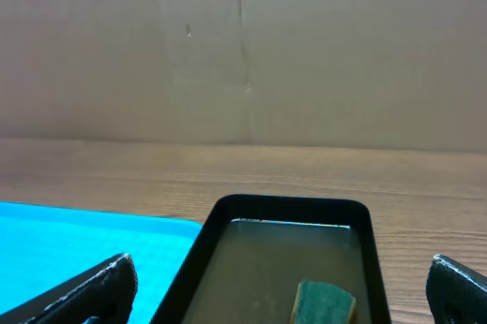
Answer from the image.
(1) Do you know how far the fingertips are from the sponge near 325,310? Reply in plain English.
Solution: Right now, the sponge near 325,310 is 7.3in from the gripper tips.
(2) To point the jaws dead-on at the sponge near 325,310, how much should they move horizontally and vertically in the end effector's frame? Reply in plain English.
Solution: To line the gripper up with the sponge near 325,310 in its own frame, it should move 1.5in right and 5.9in down.
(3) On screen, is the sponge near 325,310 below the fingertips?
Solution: Yes.
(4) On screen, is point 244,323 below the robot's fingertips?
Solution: Yes.
